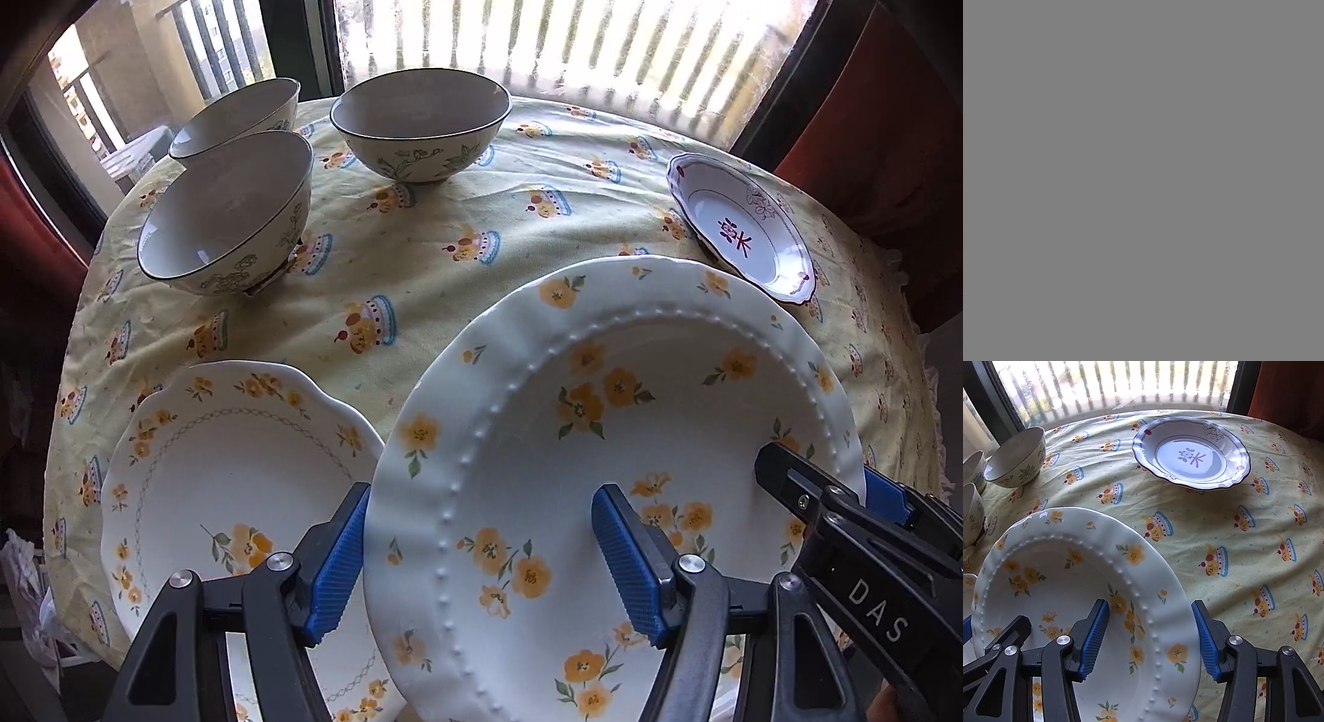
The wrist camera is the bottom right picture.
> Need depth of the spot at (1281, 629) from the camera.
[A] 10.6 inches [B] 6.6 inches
B
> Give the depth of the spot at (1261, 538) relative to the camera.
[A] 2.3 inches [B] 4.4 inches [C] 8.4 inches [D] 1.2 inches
C
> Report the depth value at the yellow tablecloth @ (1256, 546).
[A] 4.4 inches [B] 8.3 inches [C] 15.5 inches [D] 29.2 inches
B
